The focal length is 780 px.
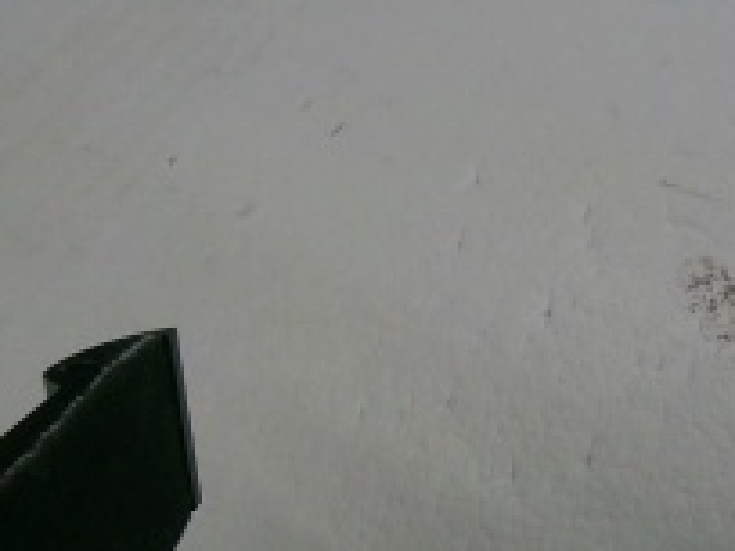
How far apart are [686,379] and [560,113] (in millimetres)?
80

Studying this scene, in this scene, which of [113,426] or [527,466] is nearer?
[113,426]

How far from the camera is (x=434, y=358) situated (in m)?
0.157

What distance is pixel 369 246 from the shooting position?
7.08 inches

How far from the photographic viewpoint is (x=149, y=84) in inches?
9.39

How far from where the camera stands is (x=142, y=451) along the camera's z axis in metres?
0.084

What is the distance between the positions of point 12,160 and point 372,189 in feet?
0.345

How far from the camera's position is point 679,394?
5.47 inches

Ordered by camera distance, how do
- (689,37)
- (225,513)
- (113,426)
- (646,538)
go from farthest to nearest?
(689,37), (225,513), (646,538), (113,426)

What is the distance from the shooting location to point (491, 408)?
147 millimetres

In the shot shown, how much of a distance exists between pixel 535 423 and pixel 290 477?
1.87 inches

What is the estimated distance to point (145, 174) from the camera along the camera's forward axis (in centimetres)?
21.4

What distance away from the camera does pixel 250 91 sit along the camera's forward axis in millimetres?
226

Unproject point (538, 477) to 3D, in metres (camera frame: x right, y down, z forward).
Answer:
(0.031, 0.036, 0.136)

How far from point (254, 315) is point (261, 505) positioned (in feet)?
0.148

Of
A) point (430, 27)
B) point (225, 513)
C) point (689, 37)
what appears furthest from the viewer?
point (430, 27)

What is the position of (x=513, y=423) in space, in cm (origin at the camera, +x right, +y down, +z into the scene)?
(2.8, 2.8, 14.4)

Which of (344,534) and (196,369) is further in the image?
(196,369)

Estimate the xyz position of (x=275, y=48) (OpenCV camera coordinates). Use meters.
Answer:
(-0.025, -0.065, 0.236)

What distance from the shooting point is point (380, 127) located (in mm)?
204

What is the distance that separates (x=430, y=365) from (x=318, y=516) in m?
0.036

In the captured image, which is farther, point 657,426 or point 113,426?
point 657,426

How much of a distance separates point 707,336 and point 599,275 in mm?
26
